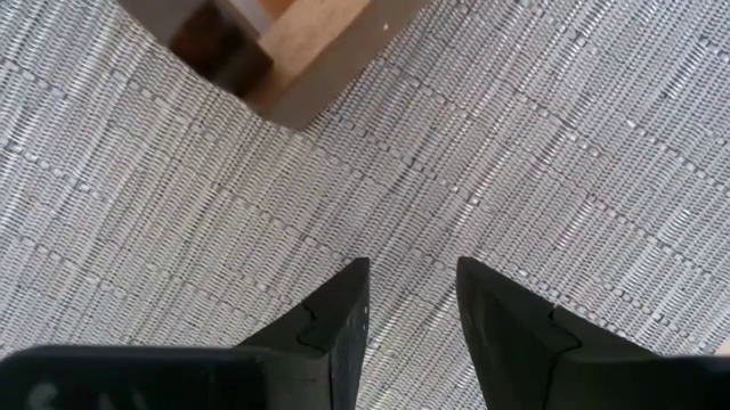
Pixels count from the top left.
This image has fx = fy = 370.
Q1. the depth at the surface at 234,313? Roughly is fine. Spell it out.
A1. twelve centimetres

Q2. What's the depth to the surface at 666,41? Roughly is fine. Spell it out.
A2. twelve centimetres

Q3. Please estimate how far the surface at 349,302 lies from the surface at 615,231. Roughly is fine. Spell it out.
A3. eleven centimetres

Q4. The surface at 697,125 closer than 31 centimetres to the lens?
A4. yes

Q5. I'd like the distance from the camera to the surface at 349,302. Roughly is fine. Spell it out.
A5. seven centimetres

